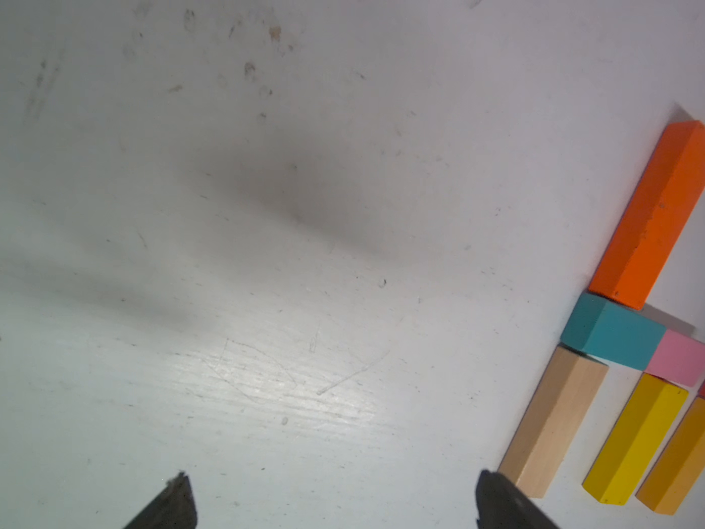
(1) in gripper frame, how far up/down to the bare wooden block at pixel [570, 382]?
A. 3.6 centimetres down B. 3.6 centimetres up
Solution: A
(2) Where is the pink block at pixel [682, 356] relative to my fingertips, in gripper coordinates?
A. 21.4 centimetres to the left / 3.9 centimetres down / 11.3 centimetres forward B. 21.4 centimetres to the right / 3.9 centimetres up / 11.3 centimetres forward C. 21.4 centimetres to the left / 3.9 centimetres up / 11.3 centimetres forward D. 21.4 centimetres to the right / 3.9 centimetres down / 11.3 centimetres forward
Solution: D
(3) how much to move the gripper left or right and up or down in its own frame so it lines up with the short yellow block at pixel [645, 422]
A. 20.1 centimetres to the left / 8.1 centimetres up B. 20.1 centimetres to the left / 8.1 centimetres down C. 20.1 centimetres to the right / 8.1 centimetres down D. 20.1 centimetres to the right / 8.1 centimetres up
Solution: C
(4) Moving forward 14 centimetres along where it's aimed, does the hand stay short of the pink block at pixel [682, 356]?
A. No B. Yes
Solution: A
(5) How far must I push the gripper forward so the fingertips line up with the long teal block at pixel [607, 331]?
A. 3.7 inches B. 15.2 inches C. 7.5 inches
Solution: A
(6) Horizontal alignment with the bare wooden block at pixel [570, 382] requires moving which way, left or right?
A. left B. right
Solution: B
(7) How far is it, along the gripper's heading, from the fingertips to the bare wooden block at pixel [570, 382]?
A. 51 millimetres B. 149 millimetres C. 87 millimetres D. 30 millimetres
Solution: C
